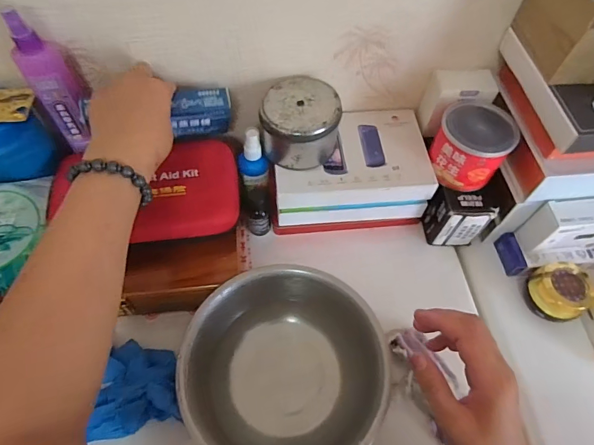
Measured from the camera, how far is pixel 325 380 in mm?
470

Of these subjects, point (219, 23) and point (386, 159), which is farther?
point (386, 159)

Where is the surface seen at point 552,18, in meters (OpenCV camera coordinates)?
(0.249, -0.200, 0.388)

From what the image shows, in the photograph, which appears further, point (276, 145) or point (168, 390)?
point (276, 145)

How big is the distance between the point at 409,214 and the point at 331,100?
0.18 m

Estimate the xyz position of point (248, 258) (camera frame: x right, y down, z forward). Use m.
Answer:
(-0.064, 0.048, 0.527)

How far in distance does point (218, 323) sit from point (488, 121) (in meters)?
0.41

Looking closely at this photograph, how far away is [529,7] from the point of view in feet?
1.38

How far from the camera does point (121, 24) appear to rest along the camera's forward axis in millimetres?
409

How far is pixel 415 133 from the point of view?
1.690ft

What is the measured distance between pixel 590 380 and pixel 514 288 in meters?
0.13

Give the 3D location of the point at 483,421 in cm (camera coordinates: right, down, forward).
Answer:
(13.7, 14.7, 29.3)

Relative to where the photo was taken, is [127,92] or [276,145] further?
[276,145]

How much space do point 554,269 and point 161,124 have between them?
18.46 inches

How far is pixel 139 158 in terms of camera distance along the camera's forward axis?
33.1 centimetres

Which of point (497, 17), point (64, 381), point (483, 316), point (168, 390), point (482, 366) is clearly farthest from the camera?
point (483, 316)

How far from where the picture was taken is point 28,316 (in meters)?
0.26

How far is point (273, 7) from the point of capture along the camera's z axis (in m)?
0.41

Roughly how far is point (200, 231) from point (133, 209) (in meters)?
0.11

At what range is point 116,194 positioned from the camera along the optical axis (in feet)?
1.03

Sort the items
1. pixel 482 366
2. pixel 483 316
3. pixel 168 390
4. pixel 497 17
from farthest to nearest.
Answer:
pixel 483 316 → pixel 497 17 → pixel 168 390 → pixel 482 366

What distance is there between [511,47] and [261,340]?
44.0cm

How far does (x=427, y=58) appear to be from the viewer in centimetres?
47.9
